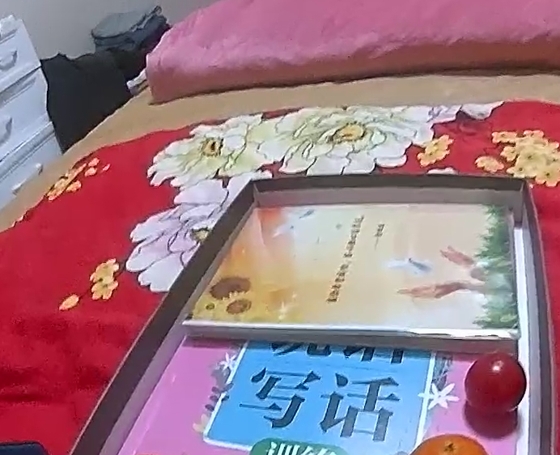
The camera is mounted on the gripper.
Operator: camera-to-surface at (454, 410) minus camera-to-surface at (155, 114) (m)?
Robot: -0.595 m
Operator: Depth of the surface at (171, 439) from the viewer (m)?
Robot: 0.251 m
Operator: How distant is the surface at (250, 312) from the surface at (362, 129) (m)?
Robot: 0.276 m
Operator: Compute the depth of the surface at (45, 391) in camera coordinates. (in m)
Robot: 0.326 m
